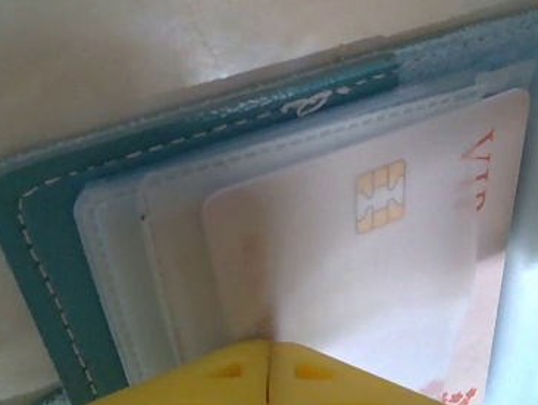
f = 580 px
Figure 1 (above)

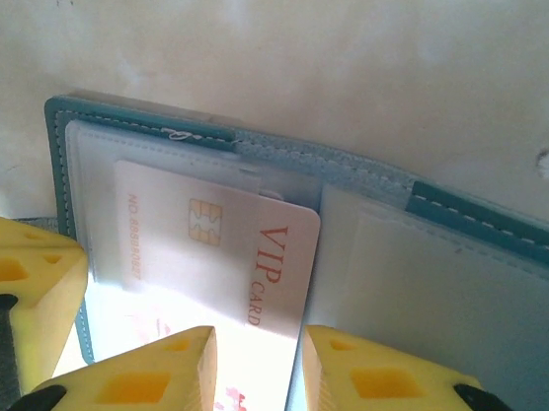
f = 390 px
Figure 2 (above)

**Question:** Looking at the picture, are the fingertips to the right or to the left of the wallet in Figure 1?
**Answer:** Right

